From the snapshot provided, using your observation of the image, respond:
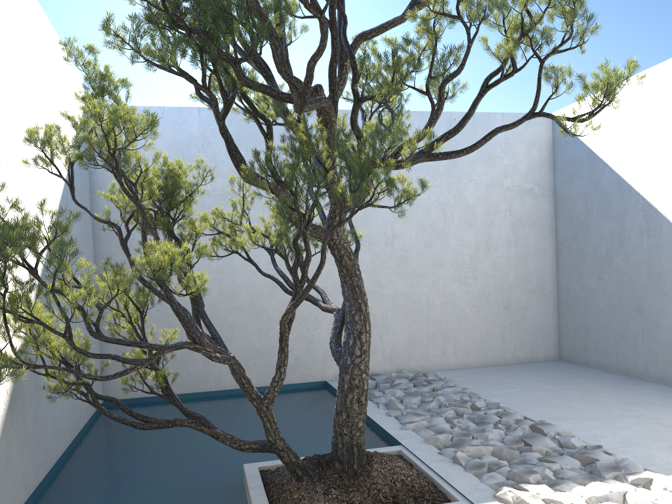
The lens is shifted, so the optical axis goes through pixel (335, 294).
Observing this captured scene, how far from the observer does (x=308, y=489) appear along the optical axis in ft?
9.43

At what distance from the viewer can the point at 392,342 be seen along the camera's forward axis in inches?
240

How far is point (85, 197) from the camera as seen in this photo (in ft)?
16.9

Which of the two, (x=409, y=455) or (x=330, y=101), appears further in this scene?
(x=409, y=455)

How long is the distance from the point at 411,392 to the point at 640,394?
6.16 feet

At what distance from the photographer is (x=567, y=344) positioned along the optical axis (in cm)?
639

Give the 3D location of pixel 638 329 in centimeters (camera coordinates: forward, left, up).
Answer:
(535, -278, -32)

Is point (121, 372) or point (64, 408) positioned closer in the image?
point (121, 372)

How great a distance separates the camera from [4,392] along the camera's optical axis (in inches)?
110

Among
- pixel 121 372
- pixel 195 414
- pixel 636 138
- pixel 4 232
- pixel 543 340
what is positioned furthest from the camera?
pixel 543 340

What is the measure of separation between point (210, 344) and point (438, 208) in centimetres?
400

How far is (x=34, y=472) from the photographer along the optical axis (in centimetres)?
320

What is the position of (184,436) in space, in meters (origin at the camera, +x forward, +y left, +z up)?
(4.30, 1.12, -1.05)

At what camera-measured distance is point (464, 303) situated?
20.6 ft

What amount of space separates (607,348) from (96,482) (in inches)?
188

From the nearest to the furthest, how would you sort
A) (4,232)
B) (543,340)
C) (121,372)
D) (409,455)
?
(4,232)
(121,372)
(409,455)
(543,340)

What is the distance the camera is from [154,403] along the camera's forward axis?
18.0 feet

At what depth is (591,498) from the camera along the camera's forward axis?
2.67 metres

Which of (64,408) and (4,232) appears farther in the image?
(64,408)

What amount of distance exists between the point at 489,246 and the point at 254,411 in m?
3.12

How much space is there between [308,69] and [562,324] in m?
5.34

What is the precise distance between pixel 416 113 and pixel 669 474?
169 inches

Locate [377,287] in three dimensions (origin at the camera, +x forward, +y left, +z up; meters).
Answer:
(6.05, -0.43, 0.07)
